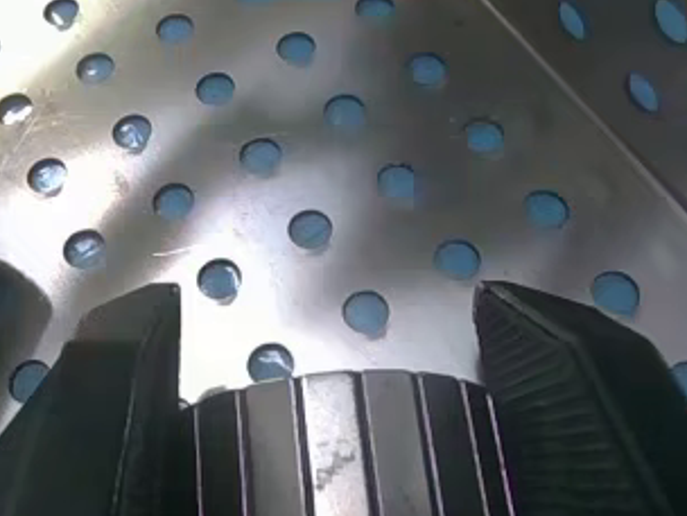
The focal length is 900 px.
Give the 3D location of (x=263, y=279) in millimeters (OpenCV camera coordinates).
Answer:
(-11, 3, 122)

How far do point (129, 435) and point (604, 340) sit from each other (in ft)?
0.156

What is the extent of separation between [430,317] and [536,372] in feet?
0.077

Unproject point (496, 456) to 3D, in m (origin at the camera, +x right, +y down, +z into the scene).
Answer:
(0.016, 0.021, 0.100)

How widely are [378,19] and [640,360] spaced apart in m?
0.075

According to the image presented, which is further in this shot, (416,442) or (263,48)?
(263,48)

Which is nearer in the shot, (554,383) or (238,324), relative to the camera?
(554,383)

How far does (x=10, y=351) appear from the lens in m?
0.118

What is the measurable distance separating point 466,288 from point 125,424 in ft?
0.187

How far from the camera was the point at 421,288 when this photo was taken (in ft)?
0.398

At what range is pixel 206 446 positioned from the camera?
97 millimetres

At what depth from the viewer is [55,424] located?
0.078m

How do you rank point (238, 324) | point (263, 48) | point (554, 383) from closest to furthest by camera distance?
point (554, 383)
point (238, 324)
point (263, 48)

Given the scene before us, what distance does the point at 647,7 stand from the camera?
11.2 cm

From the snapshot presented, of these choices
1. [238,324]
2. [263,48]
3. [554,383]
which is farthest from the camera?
[263,48]

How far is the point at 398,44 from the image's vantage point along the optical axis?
14.0 cm

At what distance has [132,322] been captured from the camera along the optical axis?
101mm

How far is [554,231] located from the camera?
0.411ft

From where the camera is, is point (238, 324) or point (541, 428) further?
point (238, 324)

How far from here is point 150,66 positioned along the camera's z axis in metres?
0.139

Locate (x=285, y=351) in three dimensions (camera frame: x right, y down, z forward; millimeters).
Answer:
(-8, 12, 117)
